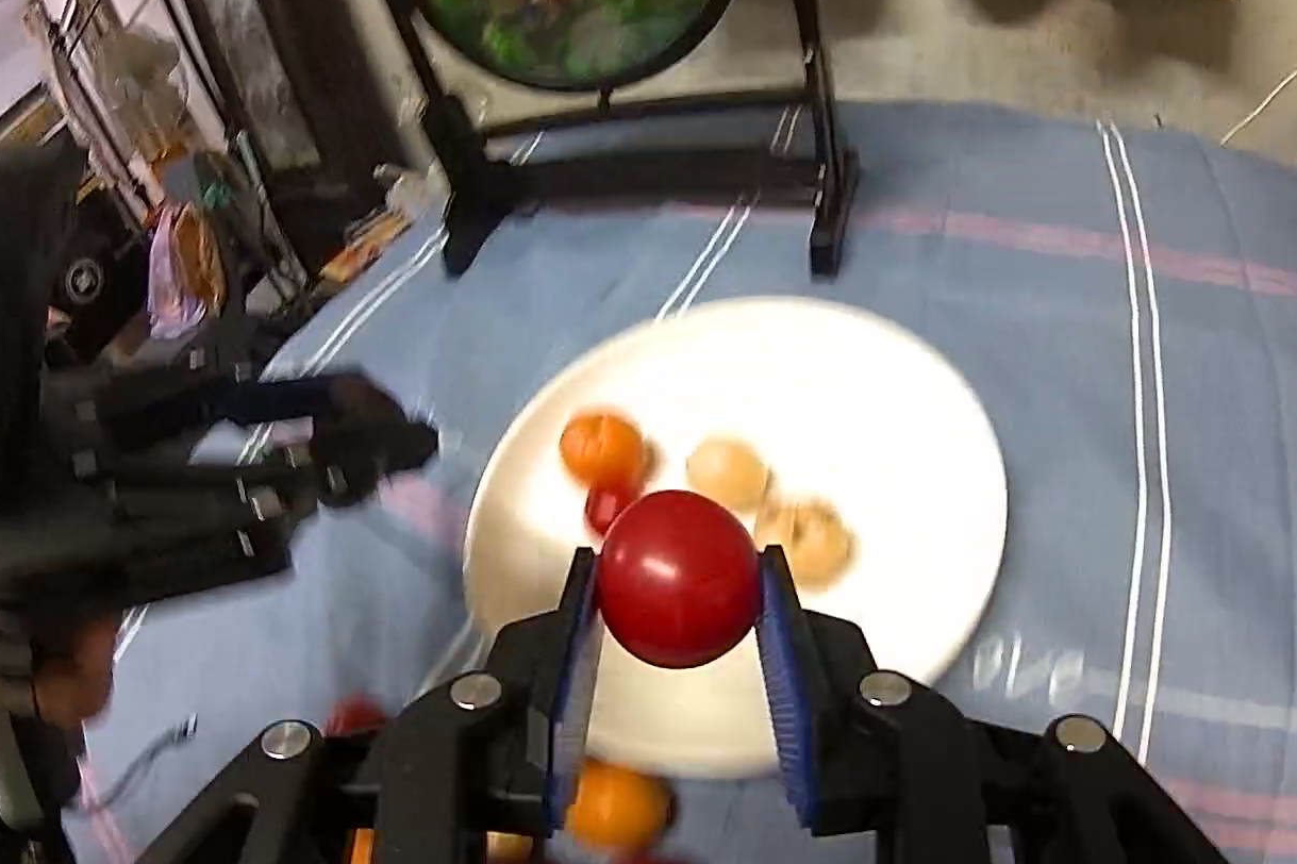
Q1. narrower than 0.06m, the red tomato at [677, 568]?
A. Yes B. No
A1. A. Yes

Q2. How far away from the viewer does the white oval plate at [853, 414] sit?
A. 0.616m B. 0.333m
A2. B. 0.333m

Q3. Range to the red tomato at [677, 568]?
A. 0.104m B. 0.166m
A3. A. 0.104m

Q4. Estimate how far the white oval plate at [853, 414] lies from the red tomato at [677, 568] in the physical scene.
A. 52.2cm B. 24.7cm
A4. B. 24.7cm

